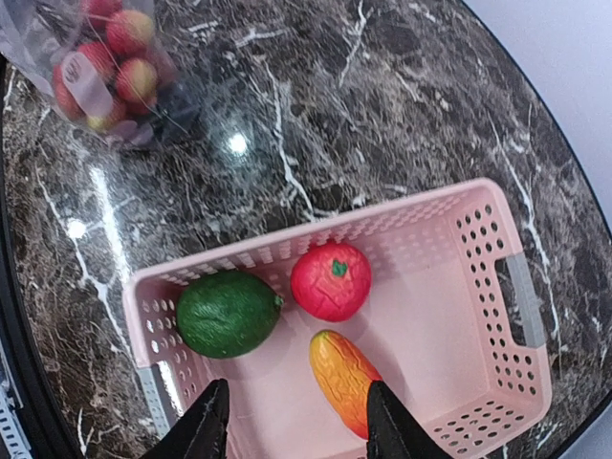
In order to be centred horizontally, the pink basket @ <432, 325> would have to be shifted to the left.
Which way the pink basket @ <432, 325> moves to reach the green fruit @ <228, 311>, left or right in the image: left.
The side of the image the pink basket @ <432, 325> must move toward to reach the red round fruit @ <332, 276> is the left.
